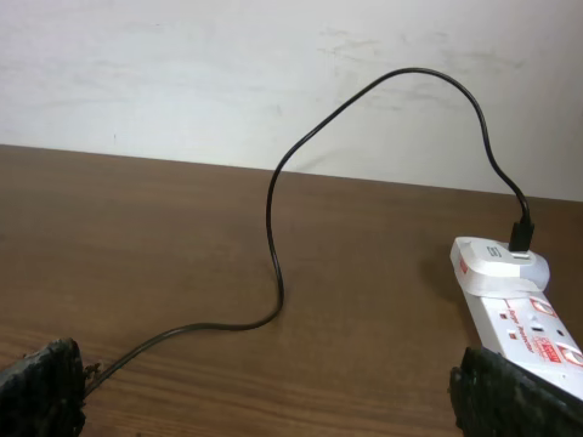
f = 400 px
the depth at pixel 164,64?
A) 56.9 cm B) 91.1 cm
A) 56.9 cm
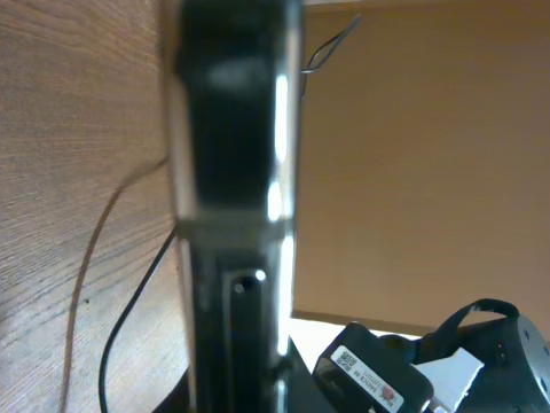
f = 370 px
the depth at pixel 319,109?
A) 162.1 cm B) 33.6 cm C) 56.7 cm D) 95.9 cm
D) 95.9 cm
